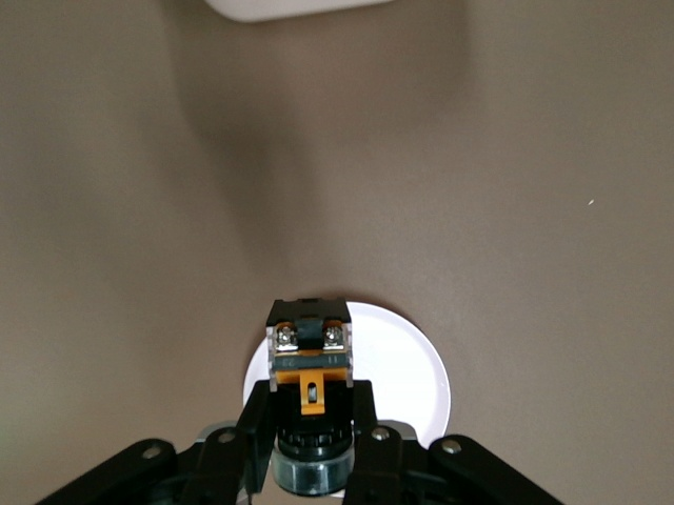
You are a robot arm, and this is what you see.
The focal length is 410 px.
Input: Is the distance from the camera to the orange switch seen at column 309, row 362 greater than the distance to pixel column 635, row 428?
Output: No.
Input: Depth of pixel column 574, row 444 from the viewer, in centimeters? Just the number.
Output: 38.0
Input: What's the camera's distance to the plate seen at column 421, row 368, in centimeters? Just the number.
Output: 36.7
